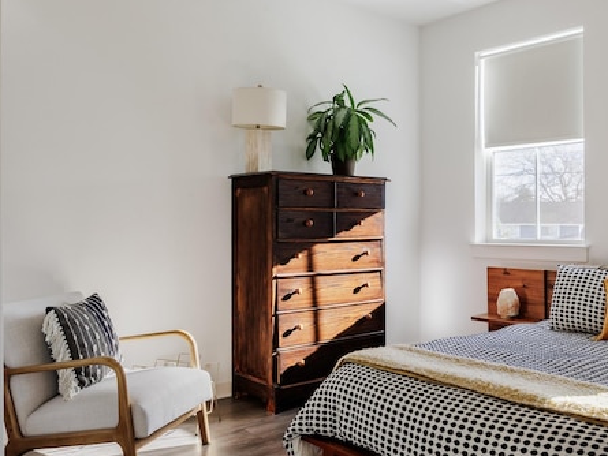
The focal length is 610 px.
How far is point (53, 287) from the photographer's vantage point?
3285 millimetres

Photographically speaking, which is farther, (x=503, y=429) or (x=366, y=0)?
(x=366, y=0)

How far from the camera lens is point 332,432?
257 cm

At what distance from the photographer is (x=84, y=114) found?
3.39 meters

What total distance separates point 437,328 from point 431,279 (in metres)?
0.40

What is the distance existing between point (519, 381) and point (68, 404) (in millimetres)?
1781

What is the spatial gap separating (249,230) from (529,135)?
2.13m

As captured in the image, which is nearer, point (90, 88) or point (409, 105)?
point (90, 88)

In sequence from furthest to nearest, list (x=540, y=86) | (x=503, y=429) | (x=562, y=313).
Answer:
(x=540, y=86)
(x=562, y=313)
(x=503, y=429)

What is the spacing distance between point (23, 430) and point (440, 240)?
329 cm

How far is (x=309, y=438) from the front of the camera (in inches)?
106

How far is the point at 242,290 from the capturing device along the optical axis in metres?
3.86

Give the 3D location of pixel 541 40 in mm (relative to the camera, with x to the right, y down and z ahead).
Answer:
(1681, -1329, 4192)

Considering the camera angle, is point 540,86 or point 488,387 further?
point 540,86

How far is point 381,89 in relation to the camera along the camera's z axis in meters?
4.76

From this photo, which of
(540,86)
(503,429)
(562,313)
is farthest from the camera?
(540,86)

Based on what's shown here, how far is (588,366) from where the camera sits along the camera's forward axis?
2.49m

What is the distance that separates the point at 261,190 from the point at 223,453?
4.92 feet

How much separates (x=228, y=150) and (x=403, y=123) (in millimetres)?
1651

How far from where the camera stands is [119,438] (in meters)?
2.48

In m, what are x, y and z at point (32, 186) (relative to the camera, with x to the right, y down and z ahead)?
(-1.38, -0.21, 3.22)

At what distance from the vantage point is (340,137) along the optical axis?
3983mm

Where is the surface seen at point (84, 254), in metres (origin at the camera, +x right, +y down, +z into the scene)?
(-1.18, 0.14, 3.38)
